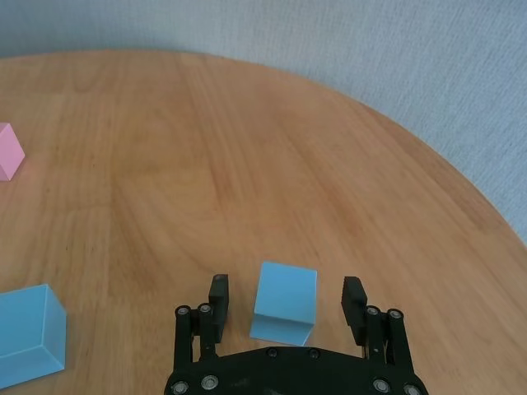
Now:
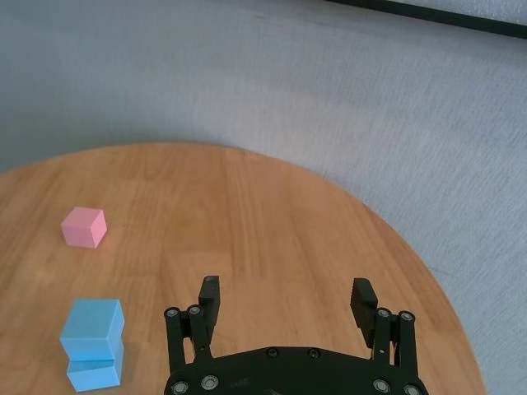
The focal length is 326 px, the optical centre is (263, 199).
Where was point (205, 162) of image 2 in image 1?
[156, 69]
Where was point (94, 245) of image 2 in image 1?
[6, 177]
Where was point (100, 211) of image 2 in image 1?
[7, 127]
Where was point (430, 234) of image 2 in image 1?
[432, 137]
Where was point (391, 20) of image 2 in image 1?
out of view
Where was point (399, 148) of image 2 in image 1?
[401, 27]
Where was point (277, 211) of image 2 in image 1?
[260, 117]
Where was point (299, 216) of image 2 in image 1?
[288, 120]
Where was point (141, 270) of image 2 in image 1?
[84, 202]
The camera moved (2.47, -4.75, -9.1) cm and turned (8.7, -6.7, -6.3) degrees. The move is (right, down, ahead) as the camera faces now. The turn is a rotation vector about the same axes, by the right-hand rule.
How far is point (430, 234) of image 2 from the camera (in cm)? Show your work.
Same point in image 1: (432, 137)
Lens distortion: small
Without the rotation = (432, 137) rotated by (-8.7, 6.7, 6.3) degrees = (484, 207)
Parallax in x = 484 − 430 = 54 px
Pixels from centre = 484 − 263 = 221 px
Depth = (focal length × move right − pixels from centre × move ahead) / parallax = (326 × 2.47 − 221 × (-9.1)) / 54 = (805.22 − (-2011.1)) / 54 = 2816.32 / 54 = 52.2 cm
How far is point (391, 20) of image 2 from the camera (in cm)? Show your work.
Same point in image 1: out of view, so can't triangulate
Depth by eye ≈ 38.5 cm
